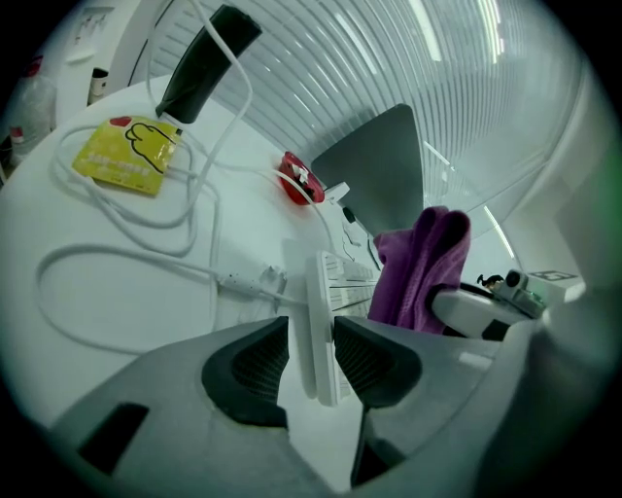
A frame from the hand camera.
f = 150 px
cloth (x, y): (424, 262)
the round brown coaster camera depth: round brown coaster not visible
